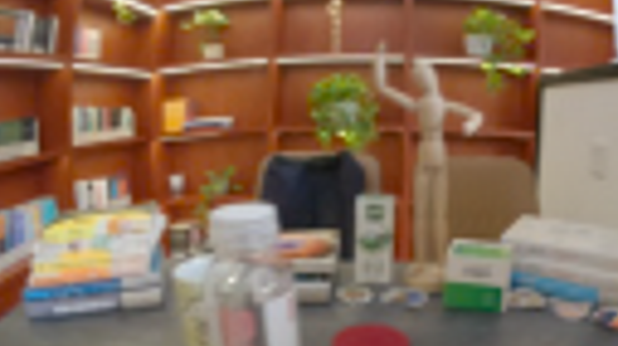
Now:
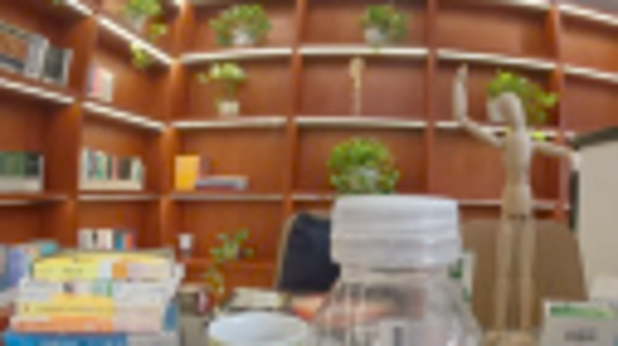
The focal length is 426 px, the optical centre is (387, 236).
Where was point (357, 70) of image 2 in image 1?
[337, 9]
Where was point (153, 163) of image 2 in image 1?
[142, 109]
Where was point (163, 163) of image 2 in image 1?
[151, 108]
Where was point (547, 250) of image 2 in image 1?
[503, 187]
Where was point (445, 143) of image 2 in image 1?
hidden
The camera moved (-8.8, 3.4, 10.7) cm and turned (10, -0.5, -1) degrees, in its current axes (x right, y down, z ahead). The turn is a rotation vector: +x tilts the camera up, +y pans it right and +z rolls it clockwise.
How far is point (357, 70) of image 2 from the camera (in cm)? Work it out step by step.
Same point in image 1: (337, 9)
Lens distortion: too large to triangulate
Estimated depth: about 243.6 cm
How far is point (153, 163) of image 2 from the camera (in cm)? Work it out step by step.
Same point in image 1: (142, 109)
Lens distortion: too large to triangulate
Estimated depth: about 241.3 cm
